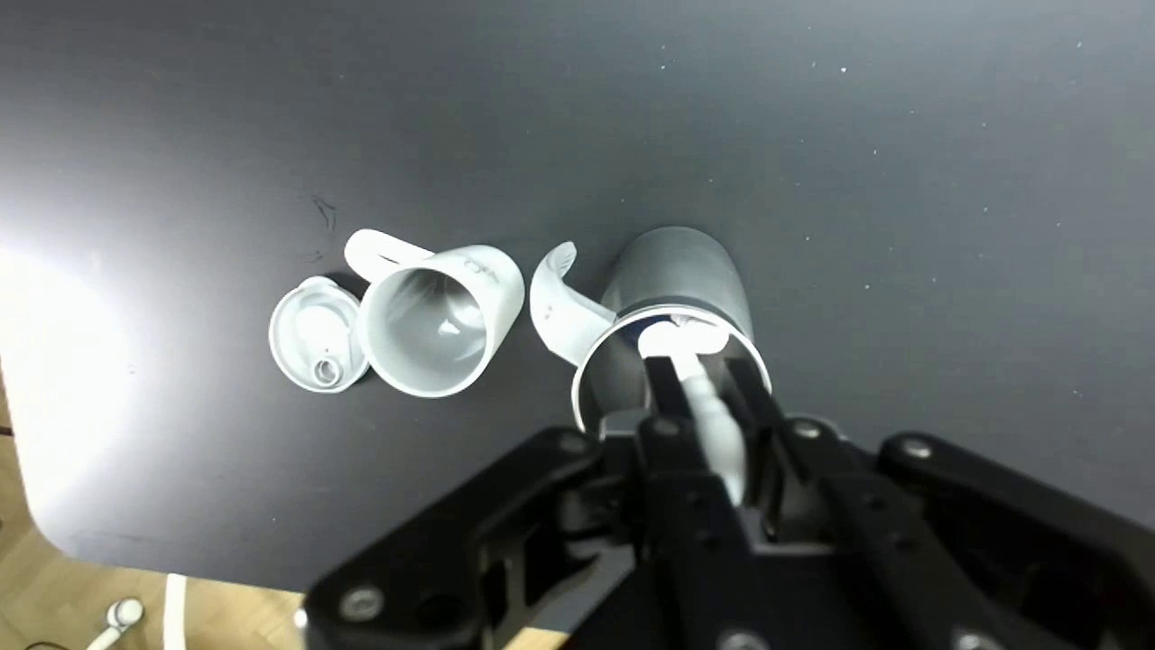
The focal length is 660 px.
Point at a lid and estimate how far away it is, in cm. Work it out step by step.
Location: (314, 346)
Opposite edges: (306, 279), (325, 391)
Size in the image = √((325 - 306)² + (391 - 279)²) = 114 px
Real size ≈ 9.3 cm
Depth = focal length × real size / size in the image = 660 × 9.3 / 114 = 53.8 cm
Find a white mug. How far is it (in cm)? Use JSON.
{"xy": [443, 299], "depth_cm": 51.4}
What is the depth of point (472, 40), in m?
0.475
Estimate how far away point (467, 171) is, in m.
0.500
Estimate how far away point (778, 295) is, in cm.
49.6
